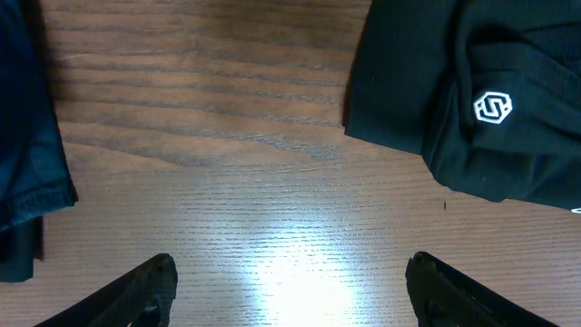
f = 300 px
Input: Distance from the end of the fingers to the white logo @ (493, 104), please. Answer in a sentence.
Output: Measured at the fingertips, my distance to the white logo @ (493, 104) is 0.142 meters.
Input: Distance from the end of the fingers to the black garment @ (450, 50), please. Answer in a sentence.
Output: Measured at the fingertips, my distance to the black garment @ (450, 50) is 0.166 meters.
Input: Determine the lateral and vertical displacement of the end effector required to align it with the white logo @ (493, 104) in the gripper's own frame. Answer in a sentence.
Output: The alignment correction needed for the white logo @ (493, 104) in the tool frame is 0.109 meters to the right and 0.032 meters up.
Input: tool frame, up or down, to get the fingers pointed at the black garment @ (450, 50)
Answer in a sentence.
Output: For pointing at the black garment @ (450, 50), the required vertical shift in gripper coordinates is up.
